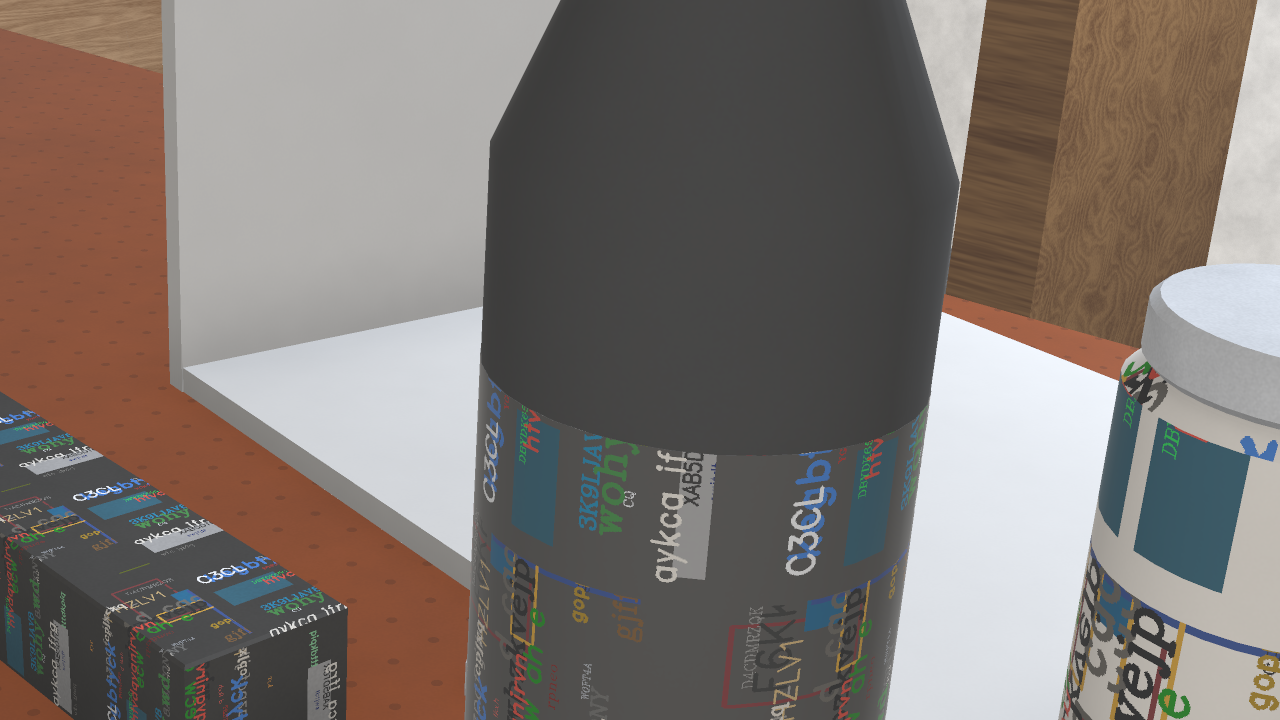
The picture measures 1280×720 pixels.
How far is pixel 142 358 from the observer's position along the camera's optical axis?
688 mm

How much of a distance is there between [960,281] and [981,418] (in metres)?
1.03

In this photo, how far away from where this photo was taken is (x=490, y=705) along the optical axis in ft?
1.02

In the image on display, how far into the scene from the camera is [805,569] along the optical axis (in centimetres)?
28.5

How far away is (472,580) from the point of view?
0.32 meters

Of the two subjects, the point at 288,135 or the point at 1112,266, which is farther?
the point at 1112,266

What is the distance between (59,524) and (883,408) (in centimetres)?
27.1

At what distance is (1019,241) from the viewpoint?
1.63 metres

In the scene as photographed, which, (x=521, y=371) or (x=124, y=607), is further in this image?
(x=124, y=607)

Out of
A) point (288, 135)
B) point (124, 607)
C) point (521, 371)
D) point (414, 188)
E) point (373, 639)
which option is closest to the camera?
point (521, 371)

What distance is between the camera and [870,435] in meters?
0.28

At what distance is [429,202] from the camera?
0.71m

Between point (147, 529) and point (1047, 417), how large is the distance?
34.3 cm

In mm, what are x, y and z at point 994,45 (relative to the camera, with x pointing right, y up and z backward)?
(311, 276, -1600)

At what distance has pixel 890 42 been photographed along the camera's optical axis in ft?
0.89

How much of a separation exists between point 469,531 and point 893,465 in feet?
0.92

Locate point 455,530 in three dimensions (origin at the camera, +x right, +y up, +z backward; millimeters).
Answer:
(-56, -52, -554)

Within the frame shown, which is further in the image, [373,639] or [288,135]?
[288,135]

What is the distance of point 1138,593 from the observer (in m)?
0.40

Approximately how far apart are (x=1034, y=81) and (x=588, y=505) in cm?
137.6

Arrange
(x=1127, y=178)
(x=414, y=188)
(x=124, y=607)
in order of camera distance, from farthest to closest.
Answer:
(x=1127, y=178) → (x=414, y=188) → (x=124, y=607)

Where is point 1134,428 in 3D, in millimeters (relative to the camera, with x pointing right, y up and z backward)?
(107, -15, -393)

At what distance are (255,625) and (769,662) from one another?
184 mm
